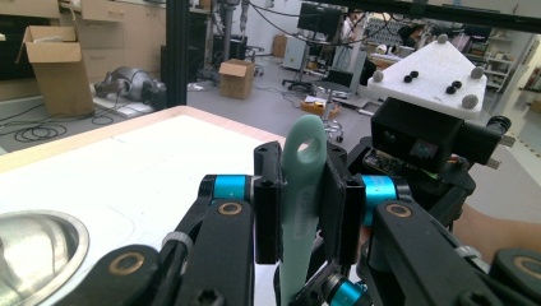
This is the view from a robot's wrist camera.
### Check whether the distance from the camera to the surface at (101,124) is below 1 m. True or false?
False

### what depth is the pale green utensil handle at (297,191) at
9.4 cm

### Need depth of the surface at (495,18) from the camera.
83.6 cm

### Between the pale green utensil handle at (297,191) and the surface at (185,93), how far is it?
151.1 cm

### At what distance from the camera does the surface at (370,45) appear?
363.9 cm

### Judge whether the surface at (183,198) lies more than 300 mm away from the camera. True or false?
True

